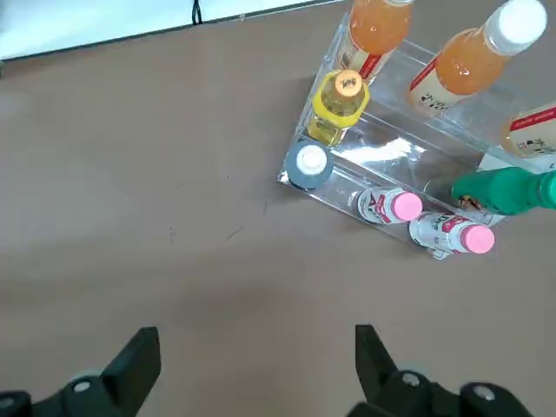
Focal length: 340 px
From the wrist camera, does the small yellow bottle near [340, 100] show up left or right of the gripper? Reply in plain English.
From the hand's current position, the small yellow bottle near [340, 100] is to the right.

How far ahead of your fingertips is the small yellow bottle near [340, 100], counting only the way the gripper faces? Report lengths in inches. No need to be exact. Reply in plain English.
Moving straight along its axis, the tool tip reaches the level of the small yellow bottle near [340, 100] after 9 in.

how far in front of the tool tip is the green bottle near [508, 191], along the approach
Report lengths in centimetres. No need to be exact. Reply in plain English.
Looking down the gripper's axis, the fingertips are behind the green bottle near [508, 191] by 28 cm.

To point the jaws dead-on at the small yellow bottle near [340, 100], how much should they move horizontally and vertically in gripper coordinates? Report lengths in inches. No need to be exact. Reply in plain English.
To line the gripper up with the small yellow bottle near [340, 100] in its own frame, it should move 3 in right and 6 in up.

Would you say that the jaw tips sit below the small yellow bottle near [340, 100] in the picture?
Yes.

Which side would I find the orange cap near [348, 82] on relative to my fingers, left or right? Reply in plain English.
From the hand's current position, the orange cap near [348, 82] is to the right.

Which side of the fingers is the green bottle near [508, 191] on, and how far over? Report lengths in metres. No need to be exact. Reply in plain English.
Compared with the fingertips, the green bottle near [508, 191] sits off to the side by 0.30 m right.

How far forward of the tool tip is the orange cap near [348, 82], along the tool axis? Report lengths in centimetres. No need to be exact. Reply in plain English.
The orange cap near [348, 82] lies ahead of the gripper tips, along the gripper axis, by 21 cm.

